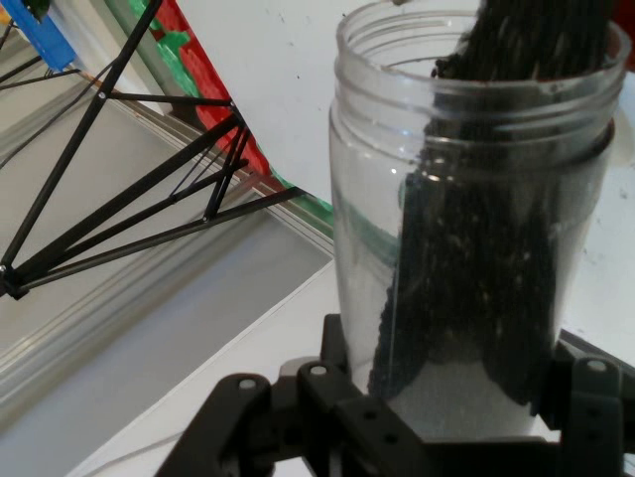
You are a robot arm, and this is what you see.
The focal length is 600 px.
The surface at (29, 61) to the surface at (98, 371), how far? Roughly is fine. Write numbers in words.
Seventy-eight inches
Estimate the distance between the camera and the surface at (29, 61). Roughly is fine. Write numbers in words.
One hundred inches
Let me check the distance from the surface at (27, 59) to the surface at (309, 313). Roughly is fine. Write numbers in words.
Eighty-seven inches
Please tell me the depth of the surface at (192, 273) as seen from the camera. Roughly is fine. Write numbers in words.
Forty-five inches
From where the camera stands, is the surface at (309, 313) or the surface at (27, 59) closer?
The surface at (309, 313)
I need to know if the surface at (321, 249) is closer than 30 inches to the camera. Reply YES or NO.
NO
